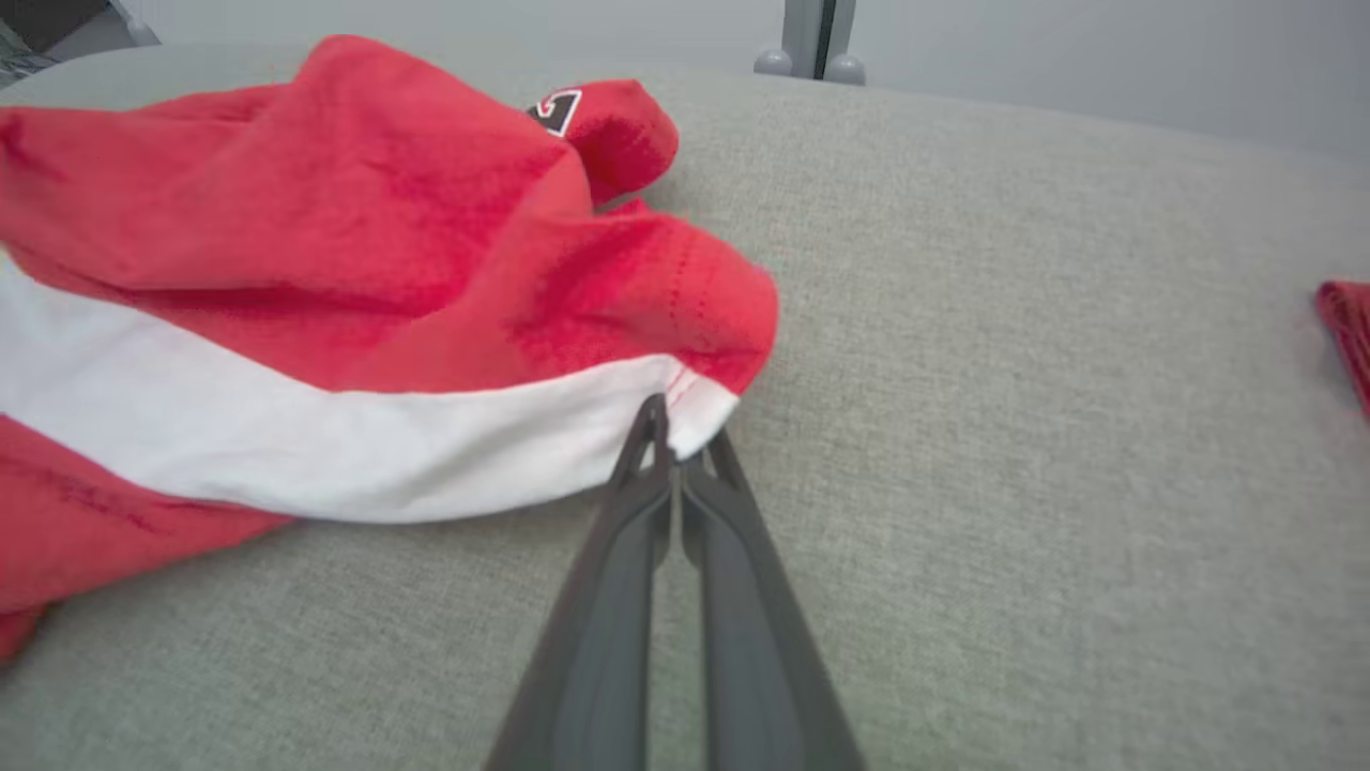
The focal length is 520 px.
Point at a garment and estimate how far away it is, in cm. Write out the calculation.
Pixel: (339, 324)
Edges: (298, 75), (404, 522)
Size in the image = √((404 - 298)² + (522 - 75)²) = 459 px
Actual size ≈ 11.6 cm
Depth = focal length · actual size / size in the image = 520 · 11.6 / 459 = 13.1 cm
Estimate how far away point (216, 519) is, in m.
0.122
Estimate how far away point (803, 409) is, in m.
0.148
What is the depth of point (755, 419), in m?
0.146
